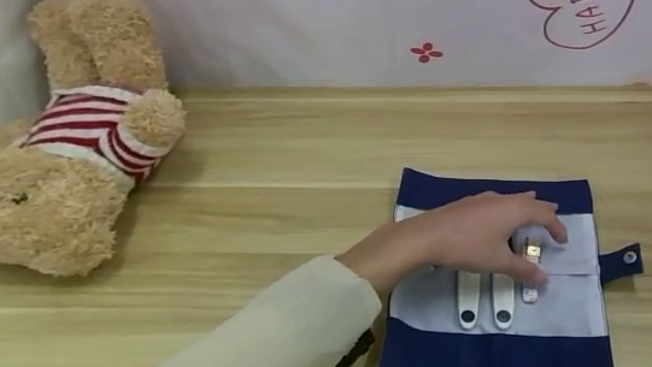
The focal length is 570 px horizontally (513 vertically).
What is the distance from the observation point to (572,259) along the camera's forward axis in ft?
1.586

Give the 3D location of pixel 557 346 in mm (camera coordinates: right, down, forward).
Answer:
(182, 144, 440)

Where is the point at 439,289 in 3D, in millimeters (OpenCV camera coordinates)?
(97, 100, 486)

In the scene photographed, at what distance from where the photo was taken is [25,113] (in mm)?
656

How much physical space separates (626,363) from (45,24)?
0.637 m

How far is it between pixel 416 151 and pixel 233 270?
0.211m

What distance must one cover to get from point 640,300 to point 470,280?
145 mm

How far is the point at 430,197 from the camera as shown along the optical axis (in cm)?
55.5

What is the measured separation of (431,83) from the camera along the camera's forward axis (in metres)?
0.646

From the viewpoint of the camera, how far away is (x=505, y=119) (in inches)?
23.31

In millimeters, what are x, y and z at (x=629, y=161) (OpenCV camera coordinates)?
(303, -23, 530)

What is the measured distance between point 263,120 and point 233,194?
0.355 feet

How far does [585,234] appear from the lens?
499 millimetres

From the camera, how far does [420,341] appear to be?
46.3 centimetres

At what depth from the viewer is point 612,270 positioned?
0.456m

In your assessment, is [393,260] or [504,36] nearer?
[393,260]

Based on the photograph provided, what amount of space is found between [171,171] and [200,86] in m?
0.138

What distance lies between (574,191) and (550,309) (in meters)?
0.138

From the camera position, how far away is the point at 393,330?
1.548 feet
